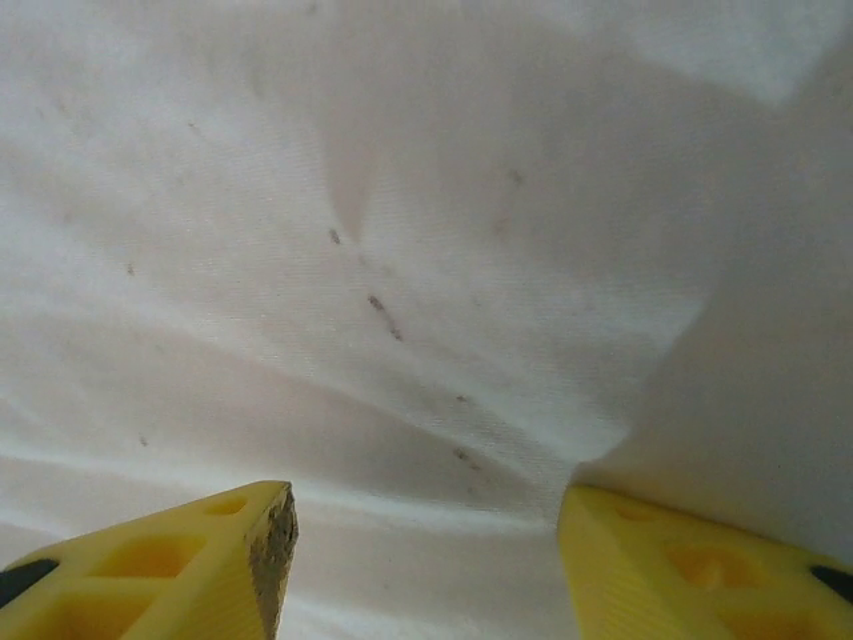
distance left right from fingers to the white cloth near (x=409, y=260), in cm?
Answer:
0.4 centimeters to the left
How much further along its pointing direction must the tool tip go to reach the level of the white cloth, in cm?
Answer:
1.4 centimeters
